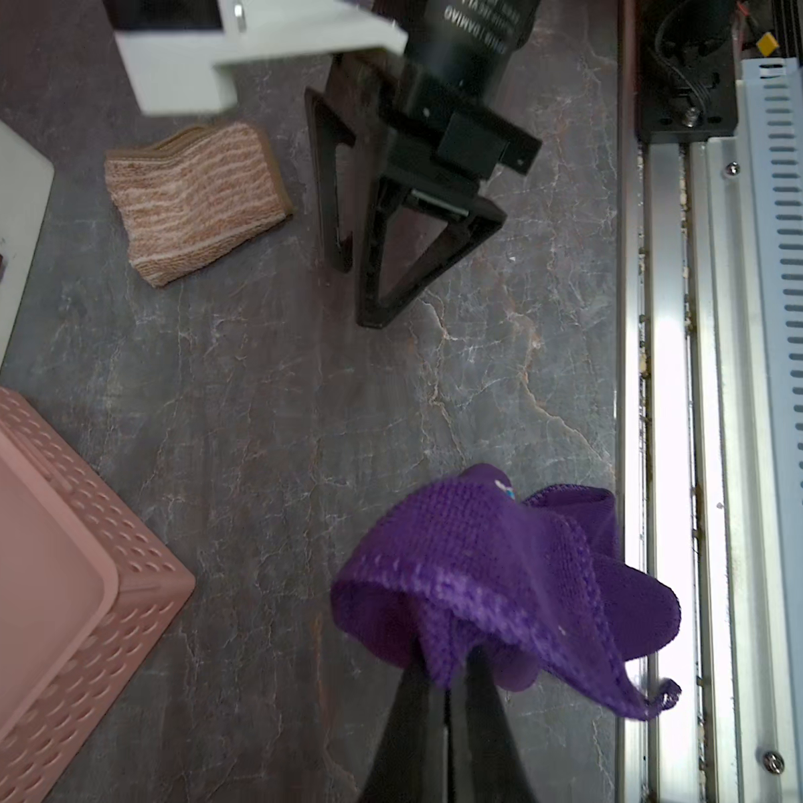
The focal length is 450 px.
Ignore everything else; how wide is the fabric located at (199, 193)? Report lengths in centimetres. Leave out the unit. 13.7
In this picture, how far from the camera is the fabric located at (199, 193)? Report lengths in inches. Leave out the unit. 15.0
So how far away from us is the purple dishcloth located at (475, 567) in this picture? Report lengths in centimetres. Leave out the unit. 8.1
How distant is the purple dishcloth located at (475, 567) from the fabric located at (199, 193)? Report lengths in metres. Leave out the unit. 0.417
